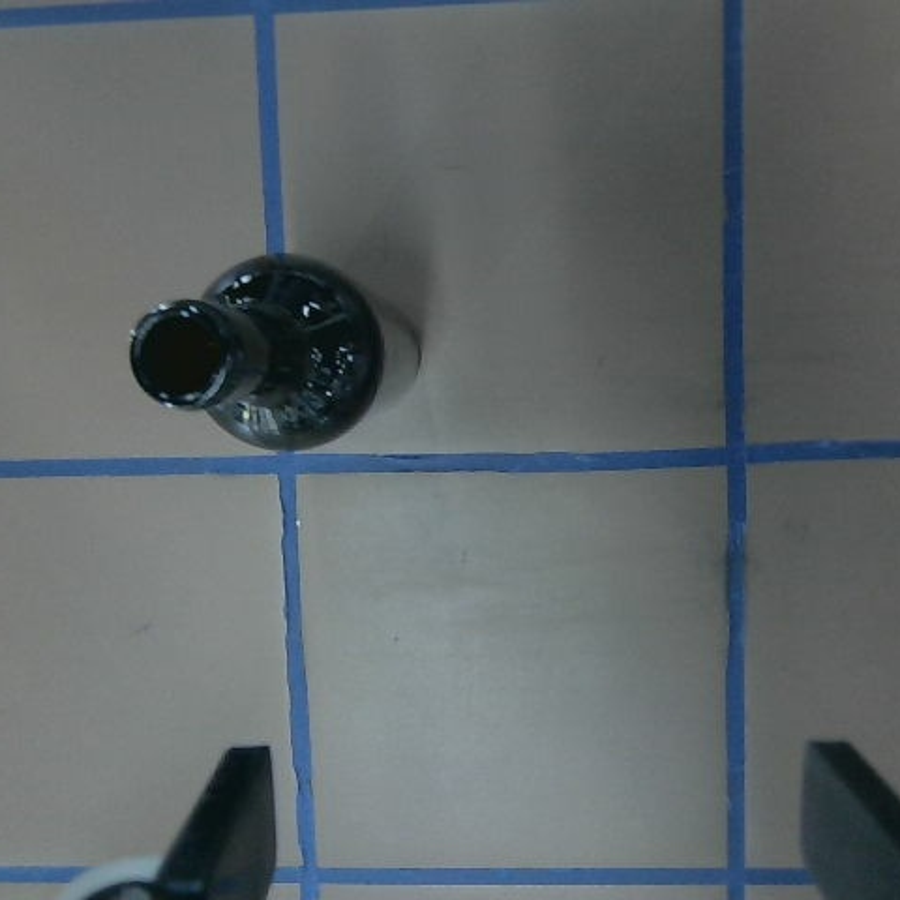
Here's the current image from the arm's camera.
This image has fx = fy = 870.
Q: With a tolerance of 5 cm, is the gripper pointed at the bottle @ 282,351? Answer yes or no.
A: no
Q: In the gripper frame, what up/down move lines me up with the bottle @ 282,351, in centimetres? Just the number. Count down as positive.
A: -7.7
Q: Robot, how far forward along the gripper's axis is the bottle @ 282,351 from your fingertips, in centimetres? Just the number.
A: 10.9
